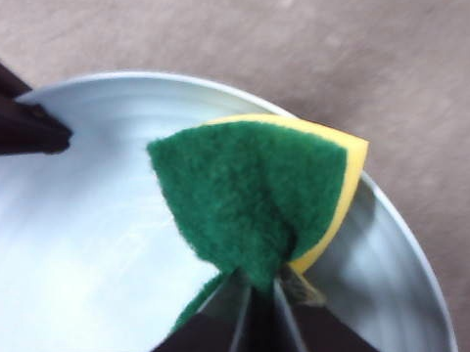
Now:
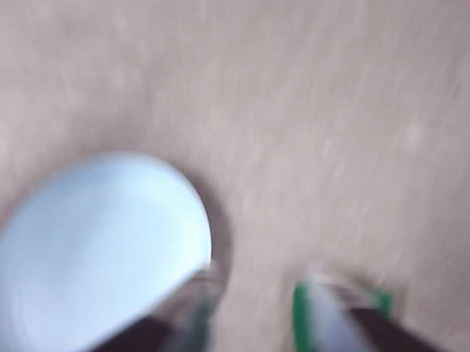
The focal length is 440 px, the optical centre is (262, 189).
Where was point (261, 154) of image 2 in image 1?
[459, 133]
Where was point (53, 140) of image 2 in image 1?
[207, 52]
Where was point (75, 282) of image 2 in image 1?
hidden
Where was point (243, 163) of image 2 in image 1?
[433, 138]
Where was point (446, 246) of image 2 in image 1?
out of view
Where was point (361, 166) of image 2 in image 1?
out of view
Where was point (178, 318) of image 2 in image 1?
on the gripper
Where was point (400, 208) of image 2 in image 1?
out of view
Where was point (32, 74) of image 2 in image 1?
out of view
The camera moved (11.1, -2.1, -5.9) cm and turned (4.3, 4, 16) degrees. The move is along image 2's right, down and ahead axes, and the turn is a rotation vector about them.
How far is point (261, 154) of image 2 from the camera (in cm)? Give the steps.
Match in image 1: (459, 133)
Lens distortion: small
With the camera's turn undone = (459, 133) rotated by (-4.3, -4, -16) degrees = (404, 121)
Disparity in x = 404 − 261 = 143 px
Pixels from centre = 404 − 262 = 142 px
Depth = (focal length × move right − pixels from centre × move ahead) / disparity = (440 × 11.1 − 142 × (-5.9)) / 143 = (4884 − (-837.8)) / 143 = 5721.8 / 143 = 40.0 cm
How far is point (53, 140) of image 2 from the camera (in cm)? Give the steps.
Match in image 1: (207, 52)
Lens distortion: small
With the camera's turn undone = (207, 52) rotated by (-4.3, -4, -16) degrees = (146, 110)
Disparity in x = 146 − 53 = 93 px
Pixels from centre = 146 − 262 = -116 px
Depth = (focal length × move right − pixels from centre × move ahead) / disparity = (440 × 11.1 − (-116) × (-5.9)) / 93 = (4884 − 684.4) / 93 = 4199.6 / 93 = 45.2 cm
